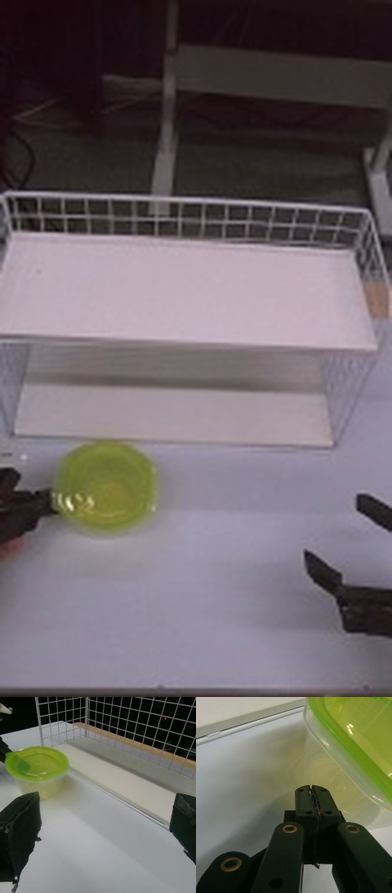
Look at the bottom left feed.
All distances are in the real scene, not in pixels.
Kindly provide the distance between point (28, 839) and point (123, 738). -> 56.7 centimeters.
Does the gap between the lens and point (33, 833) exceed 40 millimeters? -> Yep.
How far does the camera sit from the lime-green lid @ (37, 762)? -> 33.5 centimeters.
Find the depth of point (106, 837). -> 26.4 centimeters.
